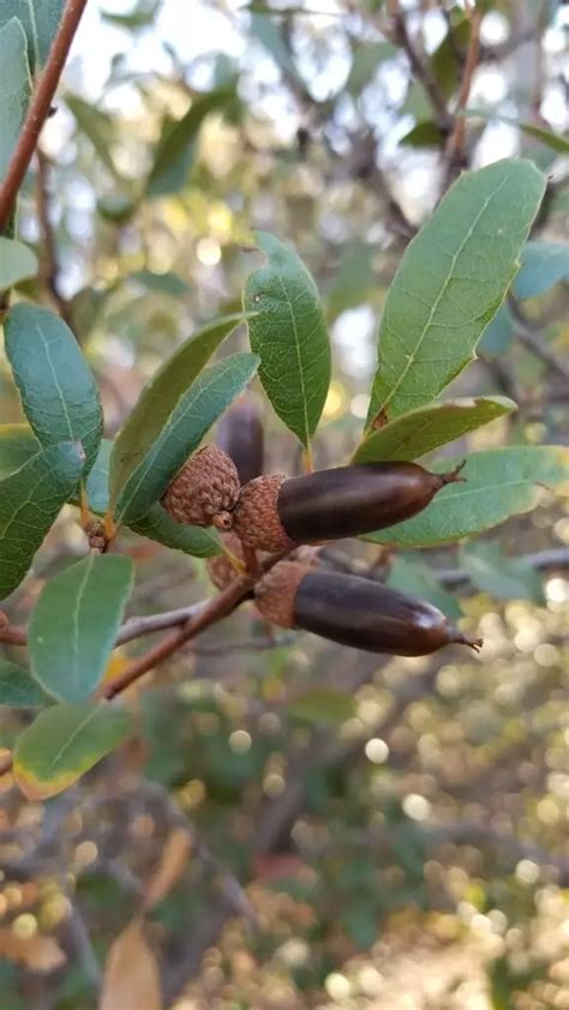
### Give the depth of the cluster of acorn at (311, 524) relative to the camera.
20.5 centimetres

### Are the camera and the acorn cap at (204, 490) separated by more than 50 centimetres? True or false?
false

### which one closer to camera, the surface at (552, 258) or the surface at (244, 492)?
the surface at (244, 492)

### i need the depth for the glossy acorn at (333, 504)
20.2 centimetres

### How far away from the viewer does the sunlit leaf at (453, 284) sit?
20.9 centimetres

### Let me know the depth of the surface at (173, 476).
21.3 centimetres

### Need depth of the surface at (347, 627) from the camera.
22.9 centimetres

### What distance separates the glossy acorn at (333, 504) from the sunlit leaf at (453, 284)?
3.6 centimetres

